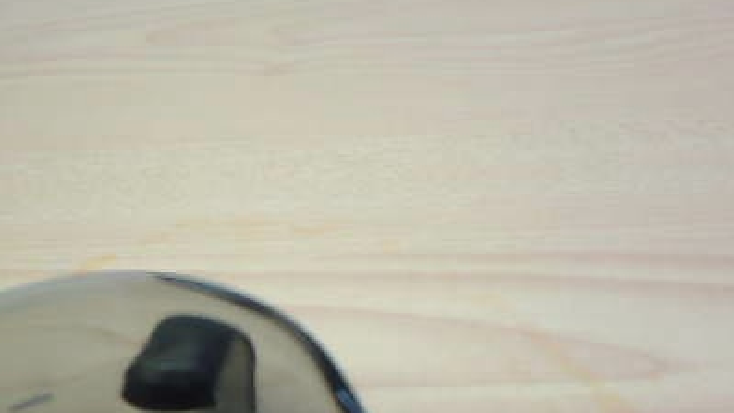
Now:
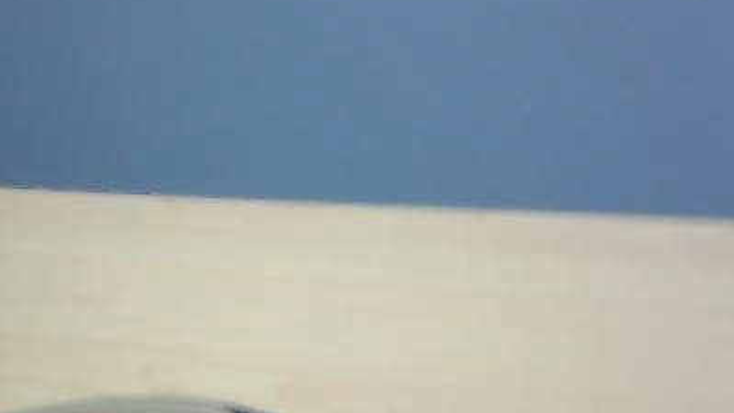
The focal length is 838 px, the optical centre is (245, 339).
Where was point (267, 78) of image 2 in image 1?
out of view
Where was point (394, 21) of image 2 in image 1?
out of view
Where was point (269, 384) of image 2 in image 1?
[140, 33]
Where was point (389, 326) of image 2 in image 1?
out of view
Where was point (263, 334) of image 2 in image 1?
out of view
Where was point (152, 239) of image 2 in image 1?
out of view
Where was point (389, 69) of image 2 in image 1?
out of view
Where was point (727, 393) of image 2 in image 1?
out of view
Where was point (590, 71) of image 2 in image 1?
out of view
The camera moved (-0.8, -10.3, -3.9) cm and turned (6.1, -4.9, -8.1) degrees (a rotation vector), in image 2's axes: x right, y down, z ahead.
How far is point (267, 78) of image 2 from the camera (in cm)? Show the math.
Same point in image 1: out of view, so can't triangulate
Estimated depth ≈ 58.3 cm
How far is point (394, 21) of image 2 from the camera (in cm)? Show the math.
Same point in image 1: out of view, so can't triangulate
Estimated depth ≈ 54.1 cm
